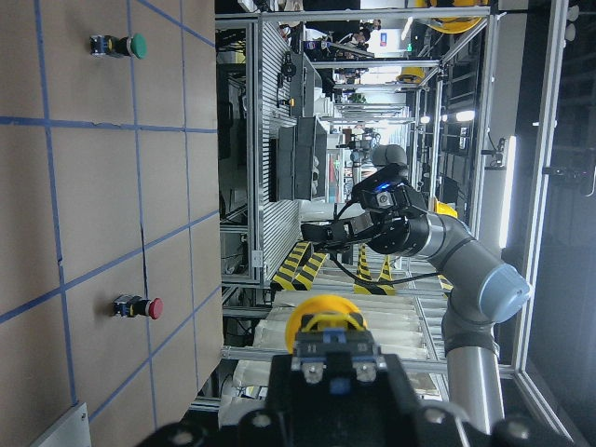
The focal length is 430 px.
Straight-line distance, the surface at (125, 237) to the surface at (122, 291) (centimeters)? About 9.9 cm.
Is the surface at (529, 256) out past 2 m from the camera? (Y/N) N
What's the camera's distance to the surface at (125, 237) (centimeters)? About 80.6 cm.
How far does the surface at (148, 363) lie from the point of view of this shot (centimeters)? The surface at (148, 363) sits about 91.3 cm away.
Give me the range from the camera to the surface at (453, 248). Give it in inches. Roughly 24.8 in.
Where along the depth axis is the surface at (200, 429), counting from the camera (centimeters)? 10.6 cm.
